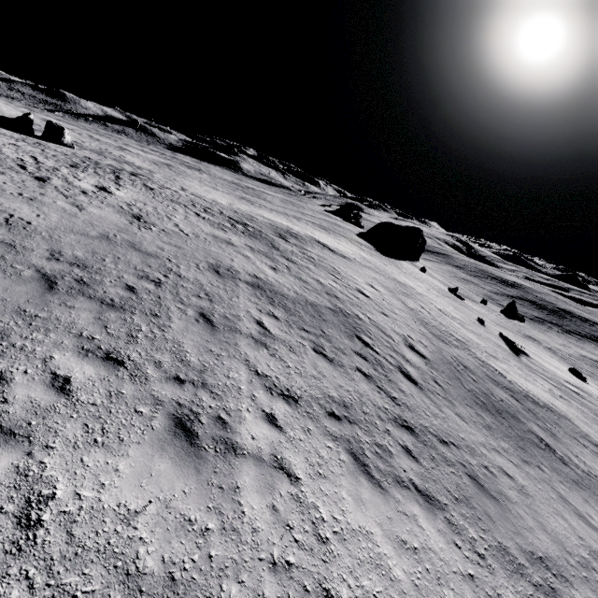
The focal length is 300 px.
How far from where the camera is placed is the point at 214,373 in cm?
725

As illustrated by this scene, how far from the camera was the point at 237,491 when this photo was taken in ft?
16.4

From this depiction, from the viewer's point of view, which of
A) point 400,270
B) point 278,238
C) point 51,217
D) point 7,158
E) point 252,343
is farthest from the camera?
point 400,270

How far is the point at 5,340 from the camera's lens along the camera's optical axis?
575cm

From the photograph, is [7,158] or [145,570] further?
[7,158]

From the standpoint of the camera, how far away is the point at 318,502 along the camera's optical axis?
18.4 ft

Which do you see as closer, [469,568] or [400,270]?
[469,568]

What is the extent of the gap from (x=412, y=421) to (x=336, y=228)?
47.7m

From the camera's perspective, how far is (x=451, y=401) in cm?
1224

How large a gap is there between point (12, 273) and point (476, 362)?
67.7ft

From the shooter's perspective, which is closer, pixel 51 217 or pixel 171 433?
pixel 171 433

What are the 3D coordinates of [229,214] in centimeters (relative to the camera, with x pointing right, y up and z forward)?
(-592, 719, 2542)

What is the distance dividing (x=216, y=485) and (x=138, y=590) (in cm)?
156

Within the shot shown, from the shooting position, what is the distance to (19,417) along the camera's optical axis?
4609 mm

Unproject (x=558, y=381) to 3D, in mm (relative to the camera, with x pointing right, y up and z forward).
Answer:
(21869, -6975, 25219)

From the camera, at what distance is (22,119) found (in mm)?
30375

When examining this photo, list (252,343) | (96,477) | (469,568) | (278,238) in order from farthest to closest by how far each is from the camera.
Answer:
(278,238), (252,343), (469,568), (96,477)

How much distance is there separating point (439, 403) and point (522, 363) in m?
18.6

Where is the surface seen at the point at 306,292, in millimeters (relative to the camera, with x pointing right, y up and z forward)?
(349, 303, 14906)

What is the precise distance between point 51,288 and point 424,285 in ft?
126

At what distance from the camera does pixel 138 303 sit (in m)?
8.52

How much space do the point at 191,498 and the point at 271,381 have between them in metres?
3.55

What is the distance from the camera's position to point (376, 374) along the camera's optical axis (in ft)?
36.4
